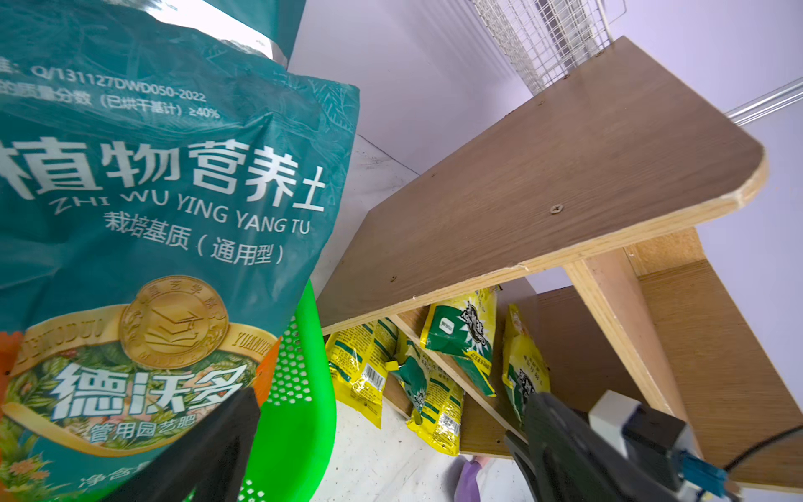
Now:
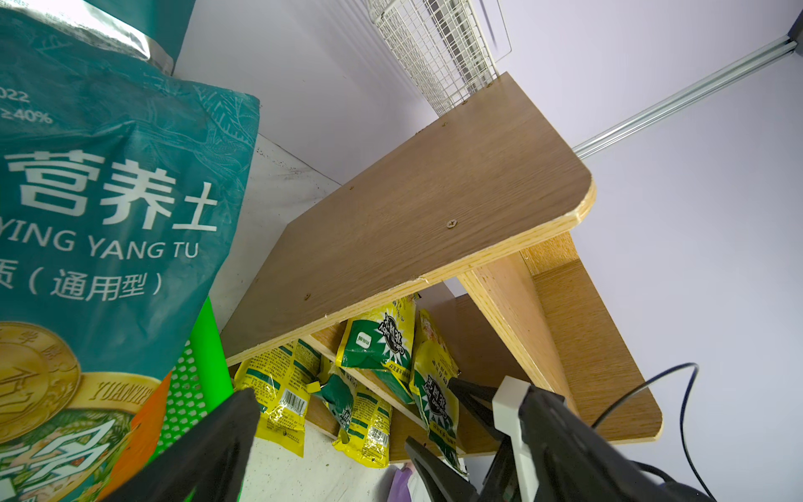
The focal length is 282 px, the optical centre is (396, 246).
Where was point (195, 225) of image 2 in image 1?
[308, 205]
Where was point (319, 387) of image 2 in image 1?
[397, 366]
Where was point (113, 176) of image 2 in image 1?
[255, 160]
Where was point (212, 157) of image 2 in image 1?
[322, 144]
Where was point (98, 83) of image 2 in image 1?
[244, 82]
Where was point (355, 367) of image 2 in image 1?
[437, 351]
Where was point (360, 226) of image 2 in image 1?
[446, 212]
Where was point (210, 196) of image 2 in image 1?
[320, 179]
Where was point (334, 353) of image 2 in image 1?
[417, 335]
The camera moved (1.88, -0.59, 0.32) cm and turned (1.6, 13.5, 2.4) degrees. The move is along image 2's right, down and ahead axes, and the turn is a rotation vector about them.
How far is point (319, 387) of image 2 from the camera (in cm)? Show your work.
Same point in image 1: (397, 366)
Lens distortion: small, but non-square pixels can throw off triangulation
Depth ≈ 35.4 cm
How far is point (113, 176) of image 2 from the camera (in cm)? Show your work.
Same point in image 1: (255, 160)
Lens distortion: small
With the camera's turn undone = (255, 160) rotated by (-1.6, -13.5, -2.4) degrees = (156, 163)
Shift in x = 156 - 113 = 43 px
Pixels from centre = 156 - 396 = -240 px
Depth = (focal length × move right - pixels from centre × move ahead) / shift = (282 × 1.88 - (-240) × 0.32) / 43 = (530.16 - (-76.8)) / 43 = 606.96 / 43 = 14.1 cm
